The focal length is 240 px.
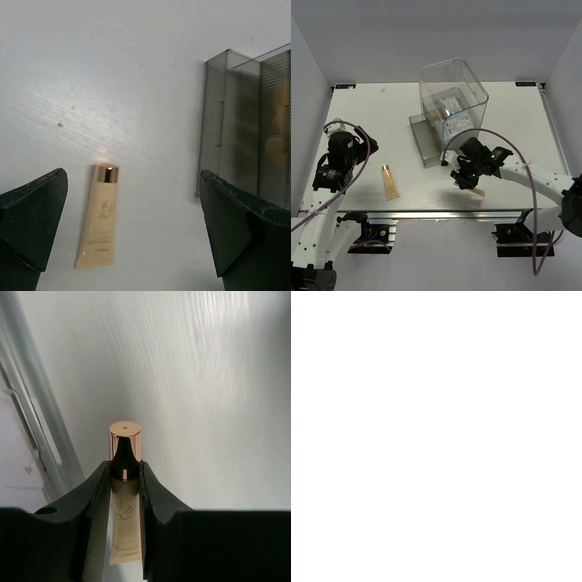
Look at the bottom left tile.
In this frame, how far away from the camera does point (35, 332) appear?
7.95 inches

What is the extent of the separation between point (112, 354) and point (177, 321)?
0.059 m

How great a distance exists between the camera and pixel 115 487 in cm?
13.5

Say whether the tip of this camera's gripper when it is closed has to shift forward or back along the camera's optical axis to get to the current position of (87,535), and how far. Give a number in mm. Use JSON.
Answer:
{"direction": "back", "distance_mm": 88}

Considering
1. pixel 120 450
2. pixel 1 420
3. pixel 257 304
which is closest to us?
pixel 120 450

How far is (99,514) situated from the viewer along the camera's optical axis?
0.078m

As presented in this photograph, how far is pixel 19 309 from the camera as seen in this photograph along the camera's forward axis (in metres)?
0.197

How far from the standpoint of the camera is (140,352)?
200mm

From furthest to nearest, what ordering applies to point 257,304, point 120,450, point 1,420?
point 1,420 → point 257,304 → point 120,450

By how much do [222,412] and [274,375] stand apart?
1.96 inches

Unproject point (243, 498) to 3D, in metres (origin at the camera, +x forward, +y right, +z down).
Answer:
(0.237, 0.097, 0.062)

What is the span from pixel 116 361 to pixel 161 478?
0.387 ft

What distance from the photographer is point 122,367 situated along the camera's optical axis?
20.6cm

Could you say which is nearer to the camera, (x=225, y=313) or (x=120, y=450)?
(x=120, y=450)

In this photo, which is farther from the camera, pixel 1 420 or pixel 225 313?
pixel 1 420

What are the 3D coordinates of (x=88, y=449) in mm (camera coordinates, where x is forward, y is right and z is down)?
(234, -56, 13)

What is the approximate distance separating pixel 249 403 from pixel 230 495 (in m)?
0.091

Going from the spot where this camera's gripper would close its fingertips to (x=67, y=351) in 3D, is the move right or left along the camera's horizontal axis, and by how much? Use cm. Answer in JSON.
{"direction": "left", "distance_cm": 5.6}

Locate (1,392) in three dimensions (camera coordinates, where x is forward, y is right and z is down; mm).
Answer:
(220, -138, -42)

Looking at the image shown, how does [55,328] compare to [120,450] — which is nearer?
[120,450]

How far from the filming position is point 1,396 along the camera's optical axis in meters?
0.221

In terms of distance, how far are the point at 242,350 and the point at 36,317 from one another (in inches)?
6.84

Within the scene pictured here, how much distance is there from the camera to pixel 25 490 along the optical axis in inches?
9.98

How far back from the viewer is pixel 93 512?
0.244ft

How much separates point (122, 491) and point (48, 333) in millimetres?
155

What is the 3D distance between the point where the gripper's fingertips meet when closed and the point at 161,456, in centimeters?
8.5

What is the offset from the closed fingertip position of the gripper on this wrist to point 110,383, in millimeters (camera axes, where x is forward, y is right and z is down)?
(62, -19, -66)
